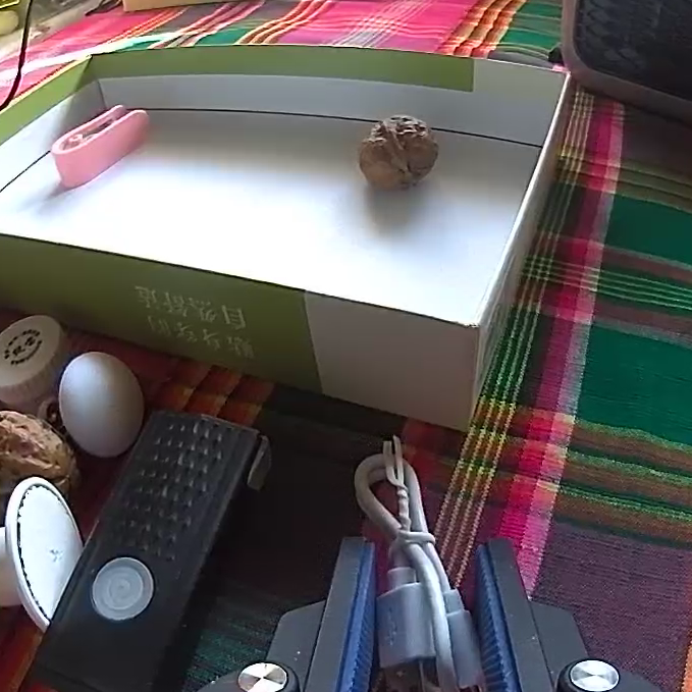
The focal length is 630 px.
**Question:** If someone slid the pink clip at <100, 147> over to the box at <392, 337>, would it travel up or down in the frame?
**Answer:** down

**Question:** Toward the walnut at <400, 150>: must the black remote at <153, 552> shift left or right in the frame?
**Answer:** right

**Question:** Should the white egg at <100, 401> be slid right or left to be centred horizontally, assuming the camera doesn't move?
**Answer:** right

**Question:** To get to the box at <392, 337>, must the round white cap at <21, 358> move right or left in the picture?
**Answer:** right

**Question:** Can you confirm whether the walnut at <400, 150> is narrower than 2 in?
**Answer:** yep

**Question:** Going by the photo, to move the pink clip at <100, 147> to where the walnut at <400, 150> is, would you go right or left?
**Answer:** right

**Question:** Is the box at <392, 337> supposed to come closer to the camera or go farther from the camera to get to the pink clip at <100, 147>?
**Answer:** farther

